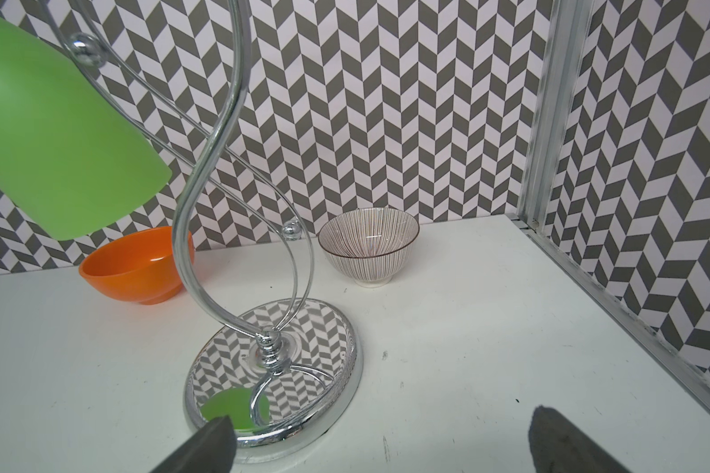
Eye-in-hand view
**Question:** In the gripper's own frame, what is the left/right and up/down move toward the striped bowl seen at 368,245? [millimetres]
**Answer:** 21 mm to the right; 93 mm down

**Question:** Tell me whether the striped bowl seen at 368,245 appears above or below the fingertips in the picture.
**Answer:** above

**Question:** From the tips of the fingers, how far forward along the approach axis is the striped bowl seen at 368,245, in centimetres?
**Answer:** 31.2 cm

